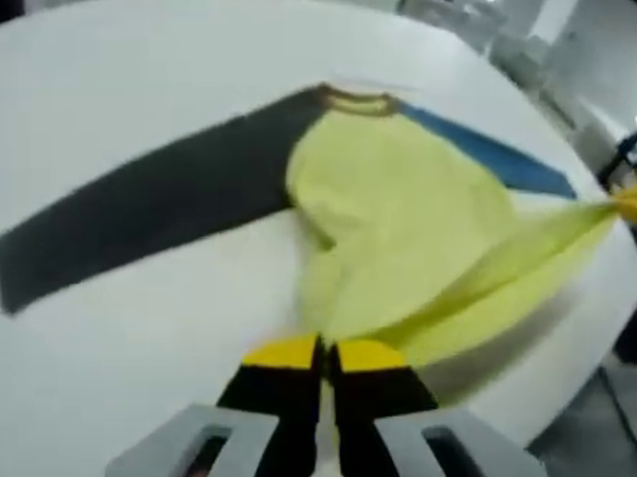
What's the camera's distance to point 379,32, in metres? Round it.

The range from the camera to point 379,32 is 0.69 m.

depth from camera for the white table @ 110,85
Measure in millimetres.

In this image, the depth of the white table @ 110,85 is roughly 327 mm.

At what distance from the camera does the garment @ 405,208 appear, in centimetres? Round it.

From the viewpoint of this photo, the garment @ 405,208 is 32 cm away.

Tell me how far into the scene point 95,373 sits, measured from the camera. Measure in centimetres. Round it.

In this image, the depth of point 95,373 is roughly 17 cm.

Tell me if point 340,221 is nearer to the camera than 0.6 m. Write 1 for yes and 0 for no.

1

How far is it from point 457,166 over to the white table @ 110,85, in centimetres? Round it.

The segment joining point 457,166 and the white table @ 110,85 has a length of 51 cm.

